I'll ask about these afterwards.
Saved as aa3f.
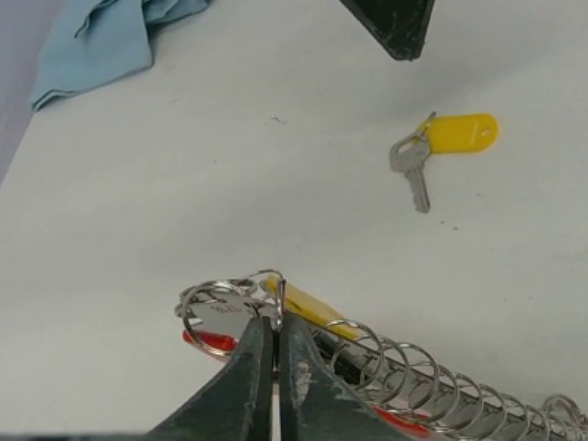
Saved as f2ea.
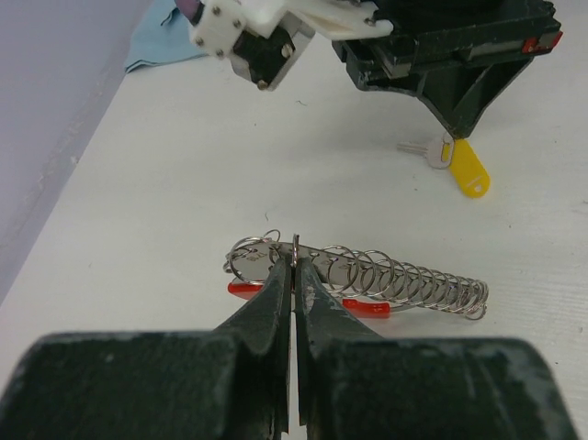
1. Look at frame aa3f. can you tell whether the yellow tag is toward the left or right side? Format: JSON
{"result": "right"}
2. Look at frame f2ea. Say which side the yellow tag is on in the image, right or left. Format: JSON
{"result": "right"}
